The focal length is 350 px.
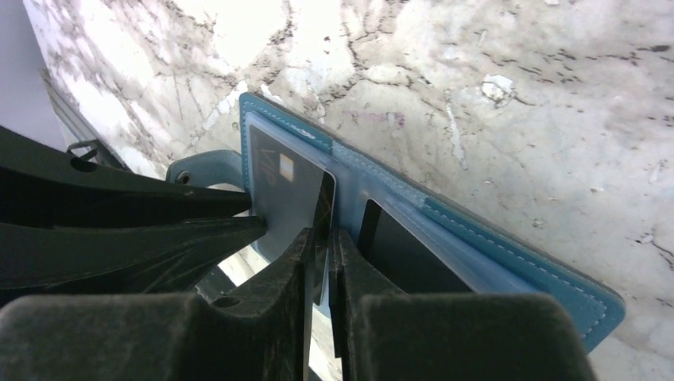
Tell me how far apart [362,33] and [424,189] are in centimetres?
5.4

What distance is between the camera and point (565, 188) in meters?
0.086

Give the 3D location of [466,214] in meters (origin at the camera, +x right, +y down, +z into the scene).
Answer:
(0.040, 0.007, 0.107)

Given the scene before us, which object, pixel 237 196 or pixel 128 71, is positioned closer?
pixel 237 196

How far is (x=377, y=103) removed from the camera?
11.5cm

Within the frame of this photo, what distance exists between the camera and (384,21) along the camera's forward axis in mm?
103

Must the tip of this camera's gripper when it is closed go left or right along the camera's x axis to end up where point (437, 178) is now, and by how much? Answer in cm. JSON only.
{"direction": "right", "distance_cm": 3.8}

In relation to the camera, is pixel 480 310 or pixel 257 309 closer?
pixel 480 310

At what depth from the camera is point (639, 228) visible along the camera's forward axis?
0.078 m

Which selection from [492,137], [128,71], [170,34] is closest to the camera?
[492,137]

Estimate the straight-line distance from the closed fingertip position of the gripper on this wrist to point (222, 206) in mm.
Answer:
59

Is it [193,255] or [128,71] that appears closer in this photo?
[193,255]

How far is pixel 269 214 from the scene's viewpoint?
176 millimetres

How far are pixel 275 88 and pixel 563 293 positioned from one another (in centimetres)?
12.8

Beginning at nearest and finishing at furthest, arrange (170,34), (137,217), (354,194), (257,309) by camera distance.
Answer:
(257,309)
(354,194)
(137,217)
(170,34)

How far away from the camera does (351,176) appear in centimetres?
12.9

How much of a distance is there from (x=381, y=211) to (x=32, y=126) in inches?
26.03

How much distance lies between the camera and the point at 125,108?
11.86 inches

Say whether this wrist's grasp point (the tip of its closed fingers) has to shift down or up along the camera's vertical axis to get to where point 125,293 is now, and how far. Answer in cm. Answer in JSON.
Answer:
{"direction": "down", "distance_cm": 2.7}

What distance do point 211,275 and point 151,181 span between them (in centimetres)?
17.6

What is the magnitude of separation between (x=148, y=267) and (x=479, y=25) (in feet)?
0.507

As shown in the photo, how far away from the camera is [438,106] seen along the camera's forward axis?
0.101m

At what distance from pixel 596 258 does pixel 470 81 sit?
5.6 centimetres

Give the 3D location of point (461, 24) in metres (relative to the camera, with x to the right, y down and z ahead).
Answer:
(0.031, -0.043, 0.088)

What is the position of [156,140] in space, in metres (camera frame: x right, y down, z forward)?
(-0.148, -0.042, 0.277)

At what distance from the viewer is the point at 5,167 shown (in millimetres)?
117

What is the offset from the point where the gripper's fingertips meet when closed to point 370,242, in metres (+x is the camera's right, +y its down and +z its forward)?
(0.019, 0.001, -0.018)
